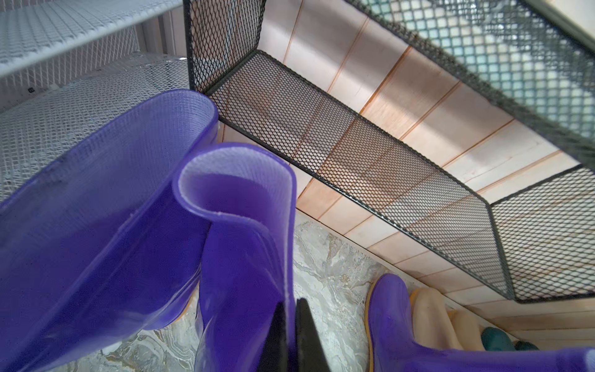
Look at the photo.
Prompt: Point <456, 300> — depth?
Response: That's 49.3 cm.

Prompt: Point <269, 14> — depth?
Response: That's 23.3 cm.

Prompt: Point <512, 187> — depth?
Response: That's 27.3 cm.

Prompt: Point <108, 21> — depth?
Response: That's 10.3 cm.

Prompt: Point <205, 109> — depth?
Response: That's 14.8 cm.

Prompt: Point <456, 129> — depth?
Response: That's 24.7 cm.

